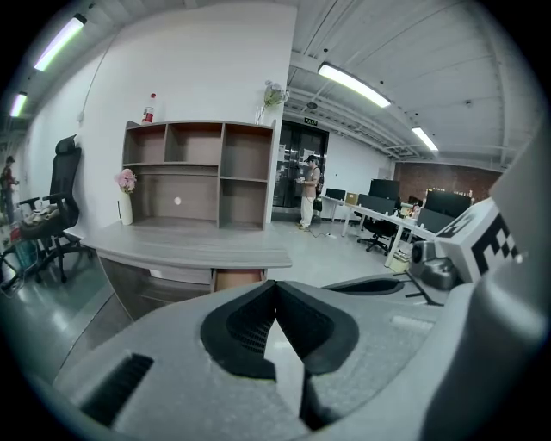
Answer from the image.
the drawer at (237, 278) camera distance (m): 0.5
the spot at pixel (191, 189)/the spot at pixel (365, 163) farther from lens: spot at pixel (365, 163)
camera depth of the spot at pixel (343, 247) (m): 2.2
